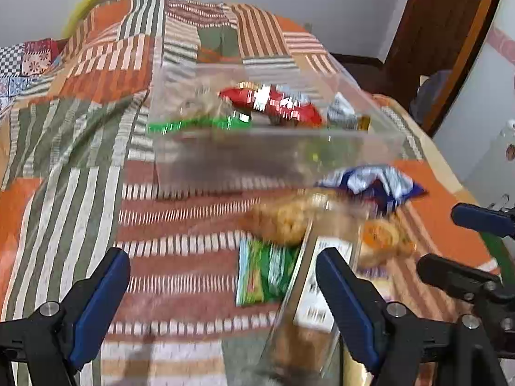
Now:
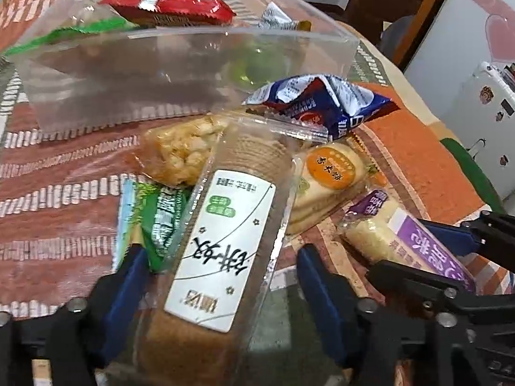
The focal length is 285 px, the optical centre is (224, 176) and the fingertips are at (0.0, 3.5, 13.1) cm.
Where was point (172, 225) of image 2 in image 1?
[280, 270]
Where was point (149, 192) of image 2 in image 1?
[261, 248]
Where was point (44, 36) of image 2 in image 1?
[180, 120]
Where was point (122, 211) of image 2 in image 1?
[241, 260]
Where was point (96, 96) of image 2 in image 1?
[206, 166]
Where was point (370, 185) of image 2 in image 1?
[403, 250]
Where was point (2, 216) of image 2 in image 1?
[132, 256]
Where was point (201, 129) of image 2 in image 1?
[301, 207]
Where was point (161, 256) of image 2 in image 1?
[271, 291]
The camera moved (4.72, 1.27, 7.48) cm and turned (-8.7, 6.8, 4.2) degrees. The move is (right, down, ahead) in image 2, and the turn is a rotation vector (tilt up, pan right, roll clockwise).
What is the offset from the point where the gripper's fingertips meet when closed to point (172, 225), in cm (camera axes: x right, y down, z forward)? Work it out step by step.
Match in image 1: (280, 270)
Lens distortion: too large to triangulate
Depth ≈ 14.0 cm
Right of the camera = (x - centre x) * depth / focal length = (172 - 224) * 14.0 / 285 = -2.6 cm
Down from the camera = (y - centre y) * depth / focal length = (225 - 176) * 14.0 / 285 = 2.4 cm
Offset = (right, down, depth) - fingertips = (-2.6, 2.4, 14.0) - (0.0, 3.5, 13.1) = (-2.6, -1.1, 0.9) cm
Between the fingers? maybe
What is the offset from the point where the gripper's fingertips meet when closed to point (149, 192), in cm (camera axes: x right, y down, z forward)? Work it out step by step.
Match in image 1: (261, 248)
Lens distortion: small
Corrected for the turn = (261, 248) rotated by (8.7, -6.8, -4.2) degrees = (230, 201)
Shift in x = 230 - 149 = 81 px
Pixels from centre = 230 - 224 = 6 px
Depth = (focal length * move right - pixels from centre * move ahead) / shift = (285 * 4.72 - 6 * 7.48) / 81 = (1345.2 - 44.88) / 81 = 1300.32 / 81 = 16.1 cm
Right of the camera = (x - centre x) * depth / focal length = (149 - 224) * 16.1 / 285 = -4.2 cm
Down from the camera = (y - centre y) * depth / focal length = (192 - 176) * 16.1 / 285 = 0.9 cm
Offset = (right, down, depth) - fingertips = (-4.2, 0.9, 16.1) - (0.0, 3.5, 13.1) = (-4.2, -2.6, 3.0) cm
Between the fingers? no
